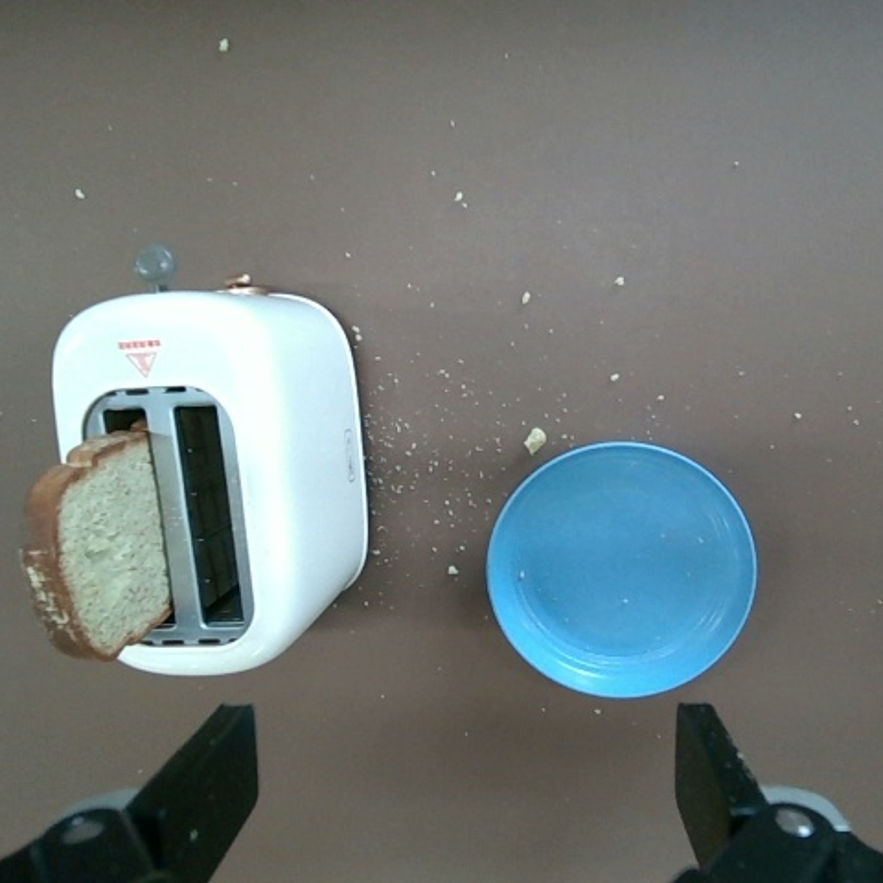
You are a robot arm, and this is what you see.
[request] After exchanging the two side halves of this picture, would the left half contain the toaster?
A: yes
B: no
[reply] B
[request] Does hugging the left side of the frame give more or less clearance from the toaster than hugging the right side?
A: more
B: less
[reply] B
